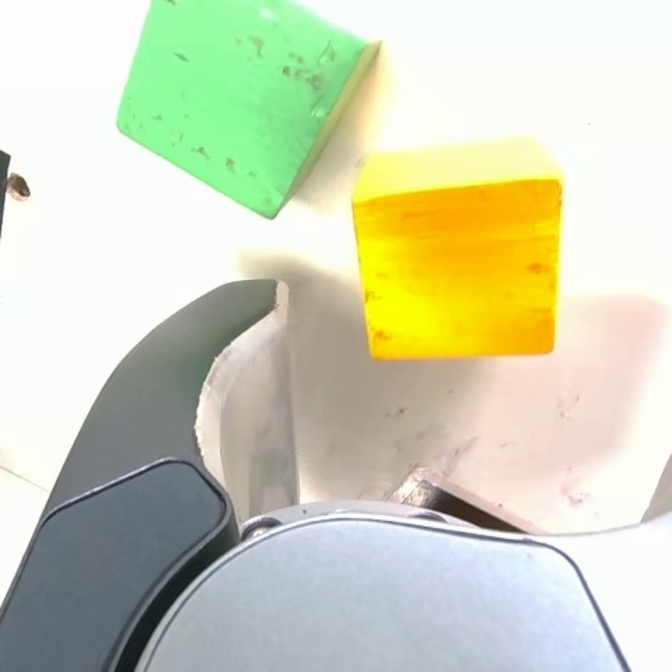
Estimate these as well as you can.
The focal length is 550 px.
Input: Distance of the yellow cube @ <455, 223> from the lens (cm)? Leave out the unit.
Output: 10.9
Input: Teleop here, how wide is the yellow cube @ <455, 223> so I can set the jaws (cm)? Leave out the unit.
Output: 3.9
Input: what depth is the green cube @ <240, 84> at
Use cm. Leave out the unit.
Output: 10.6
